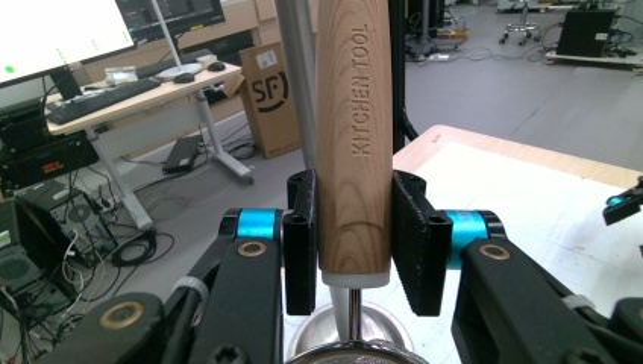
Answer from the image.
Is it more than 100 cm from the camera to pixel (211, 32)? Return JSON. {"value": true}
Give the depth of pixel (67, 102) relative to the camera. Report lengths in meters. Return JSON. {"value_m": 1.326}
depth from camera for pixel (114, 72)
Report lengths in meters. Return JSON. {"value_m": 1.529}
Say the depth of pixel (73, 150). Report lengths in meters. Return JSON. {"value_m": 2.118}
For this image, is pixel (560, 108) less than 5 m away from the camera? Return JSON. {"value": true}
